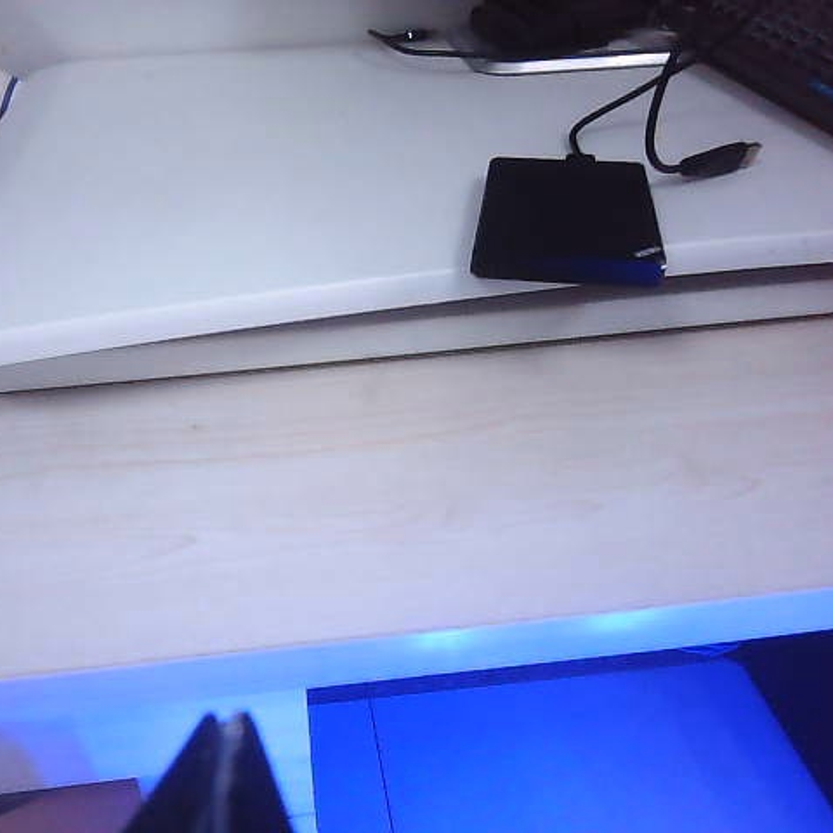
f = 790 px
- gripper advance to level with the portable hard drive near (x=566, y=219) (cm): 29.3
- forward gripper travel left to the free silver-tipped USB plug near (x=722, y=162) (cm): 37.1
